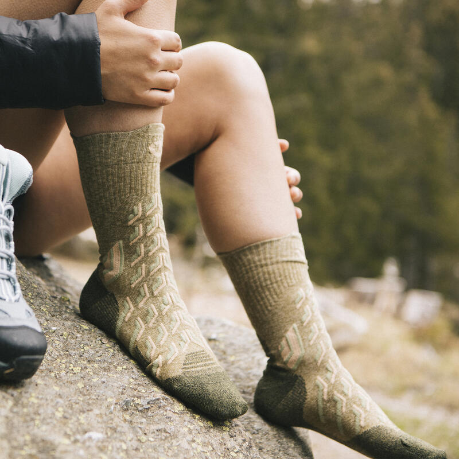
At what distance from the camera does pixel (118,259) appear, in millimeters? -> 958mm.
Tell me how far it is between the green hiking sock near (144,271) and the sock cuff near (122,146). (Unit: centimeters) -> 15.6cm.
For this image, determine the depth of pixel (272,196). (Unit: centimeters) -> 103.7cm.
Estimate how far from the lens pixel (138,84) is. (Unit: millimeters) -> 908mm.
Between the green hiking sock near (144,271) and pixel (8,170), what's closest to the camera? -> Pixel (8,170).
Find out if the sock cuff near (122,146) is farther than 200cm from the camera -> No.
